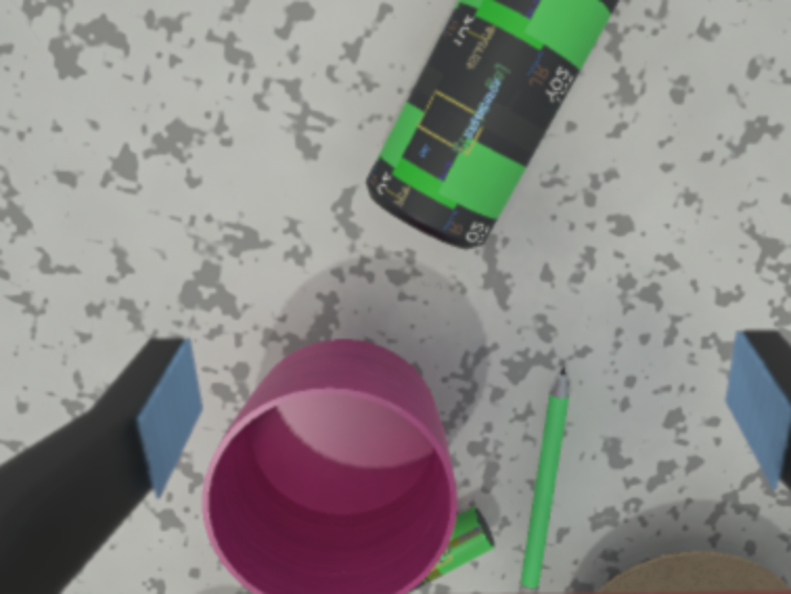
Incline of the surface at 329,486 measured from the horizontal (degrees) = 0
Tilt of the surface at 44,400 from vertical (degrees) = 90
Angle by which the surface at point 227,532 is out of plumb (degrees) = 2
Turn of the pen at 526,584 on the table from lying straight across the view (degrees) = 84
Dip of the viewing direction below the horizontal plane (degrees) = 74
